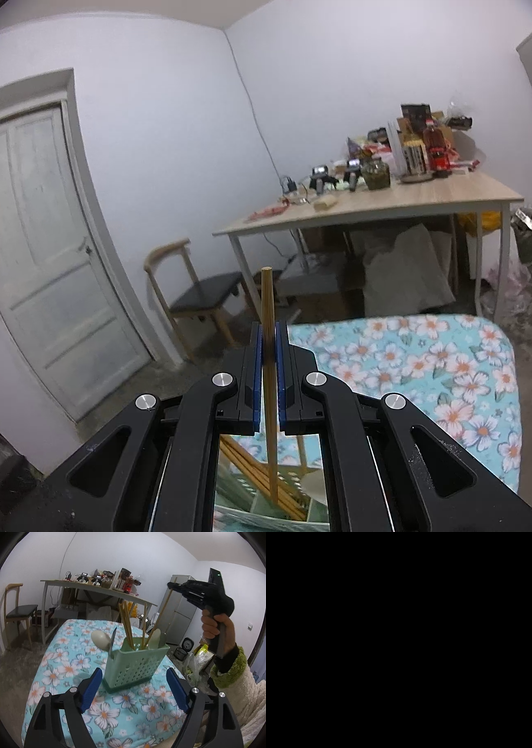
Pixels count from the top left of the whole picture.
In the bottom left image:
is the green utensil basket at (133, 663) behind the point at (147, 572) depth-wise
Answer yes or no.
No
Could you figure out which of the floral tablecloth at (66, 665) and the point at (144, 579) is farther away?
The point at (144, 579)
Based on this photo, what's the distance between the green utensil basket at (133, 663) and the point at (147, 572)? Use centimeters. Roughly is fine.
Around 236 cm
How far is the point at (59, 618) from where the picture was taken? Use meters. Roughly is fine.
Around 0.91 m
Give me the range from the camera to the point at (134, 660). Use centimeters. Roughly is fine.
Around 23 cm
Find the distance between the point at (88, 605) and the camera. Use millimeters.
Around 1306 mm
